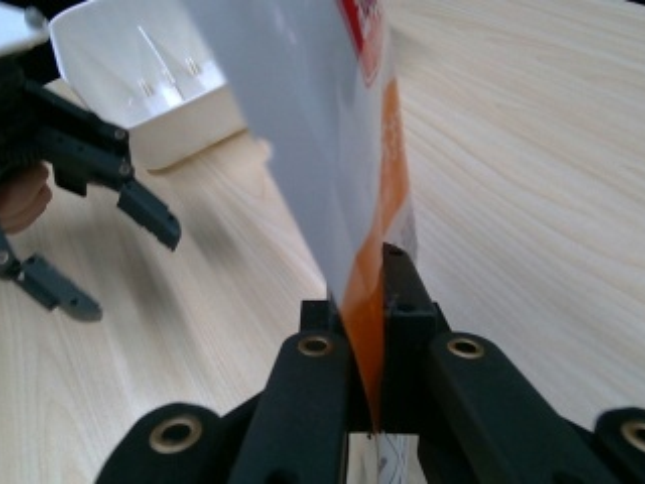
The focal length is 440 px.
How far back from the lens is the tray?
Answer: 16.7 inches.
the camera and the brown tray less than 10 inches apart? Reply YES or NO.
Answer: I don't see the brown tray anywhere in the frame.
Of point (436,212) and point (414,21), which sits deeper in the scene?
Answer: Point (414,21).
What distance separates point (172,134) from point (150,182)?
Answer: 1.9 inches.
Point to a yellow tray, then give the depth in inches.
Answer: I don't see a yellow tray.
